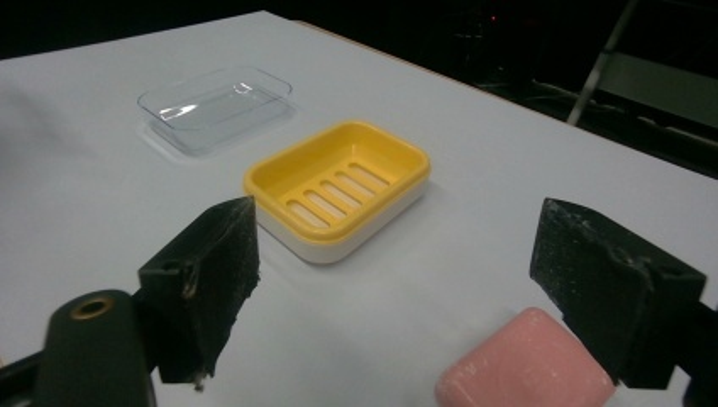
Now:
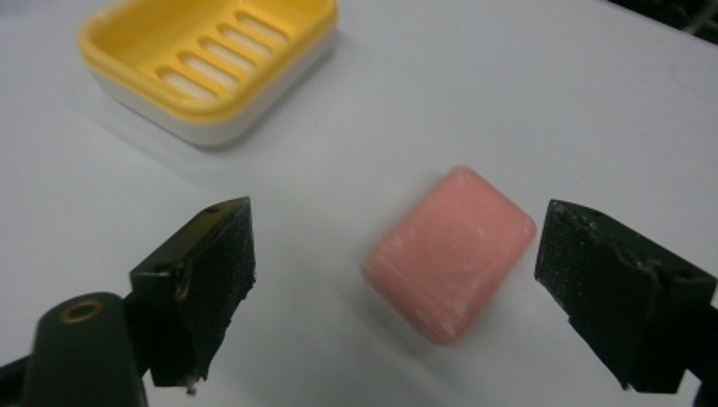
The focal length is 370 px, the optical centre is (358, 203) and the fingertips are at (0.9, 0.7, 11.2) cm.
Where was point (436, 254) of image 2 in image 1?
[508, 387]
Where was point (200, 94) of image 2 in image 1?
[316, 222]
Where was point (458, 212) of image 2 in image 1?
[530, 350]
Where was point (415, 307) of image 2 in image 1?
out of view
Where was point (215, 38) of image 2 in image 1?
[333, 182]
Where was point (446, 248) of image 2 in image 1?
[518, 383]
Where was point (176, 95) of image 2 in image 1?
[300, 221]
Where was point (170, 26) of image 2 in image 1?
[302, 171]
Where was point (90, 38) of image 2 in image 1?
[251, 175]
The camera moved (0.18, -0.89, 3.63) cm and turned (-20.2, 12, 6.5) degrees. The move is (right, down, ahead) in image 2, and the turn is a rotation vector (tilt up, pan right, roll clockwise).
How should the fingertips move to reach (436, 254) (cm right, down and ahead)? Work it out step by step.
In image 1: (508, 387)
Lens distortion: small, but the shift is too small to rely on once the turn is undone
Depth ≈ 16.2 cm
Right of the camera = (x - centre x) · depth / focal length = (436 - 358) · 16.2 / 370 = 3.4 cm
Down from the camera = (y - centre y) · depth / focal length = (254 - 203) · 16.2 / 370 = 2.2 cm
From the fingertips = (right, down, depth) - fingertips = (3.4, 2.2, 16.2) - (0.9, 0.7, 11.2) = (2.5, 1.5, 5.0) cm
Is that point where the fingertips would close? no
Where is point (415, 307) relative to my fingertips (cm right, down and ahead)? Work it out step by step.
In image 1: out of view, so can't triangulate
Depth ≈ 15.3 cm
Right of the camera = (x - centre x) · depth / focal length = (415 - 358) · 15.3 / 370 = 2.4 cm
Down from the camera = (y - centre y) · depth / focal length = (307 - 203) · 15.3 / 370 = 4.3 cm
From the fingertips = (right, down, depth) - fingertips = (2.4, 4.3, 15.3) - (0.9, 0.7, 11.2) = (1.5, 3.6, 4.1) cm
Is that point where the fingertips would close? no
